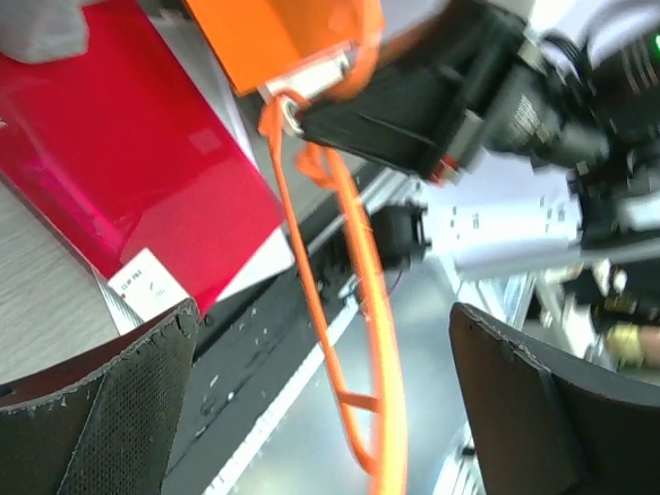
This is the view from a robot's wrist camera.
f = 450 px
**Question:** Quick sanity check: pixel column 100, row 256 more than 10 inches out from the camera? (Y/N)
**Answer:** Y

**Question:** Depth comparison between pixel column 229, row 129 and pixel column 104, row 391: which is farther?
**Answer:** pixel column 229, row 129

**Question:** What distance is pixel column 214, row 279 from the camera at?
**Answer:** 19.7 inches

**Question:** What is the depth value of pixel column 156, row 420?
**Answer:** 4.4 inches

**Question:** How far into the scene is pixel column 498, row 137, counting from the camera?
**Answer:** 10.6 inches

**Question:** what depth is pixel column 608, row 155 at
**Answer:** 12.0 inches

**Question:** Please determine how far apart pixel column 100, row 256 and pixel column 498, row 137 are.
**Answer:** 13.9 inches

